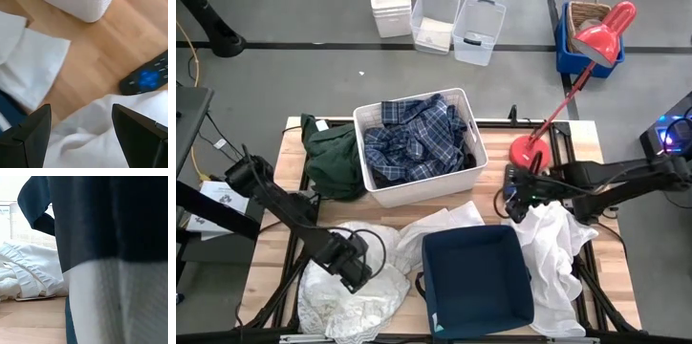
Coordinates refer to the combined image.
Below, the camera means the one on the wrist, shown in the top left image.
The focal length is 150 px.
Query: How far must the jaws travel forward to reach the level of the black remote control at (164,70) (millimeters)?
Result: It's 117 millimeters.
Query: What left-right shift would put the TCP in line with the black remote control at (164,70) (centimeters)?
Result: 12.6 centimeters to the right, more or less.
